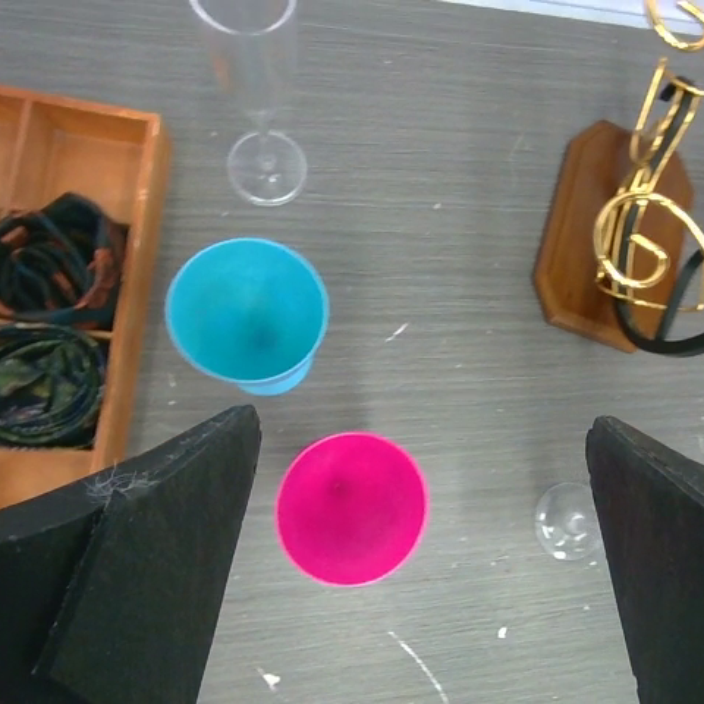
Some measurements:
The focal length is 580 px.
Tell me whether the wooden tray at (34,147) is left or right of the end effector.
Left
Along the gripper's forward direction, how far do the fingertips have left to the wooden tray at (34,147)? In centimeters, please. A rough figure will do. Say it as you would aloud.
Thirty-one centimetres
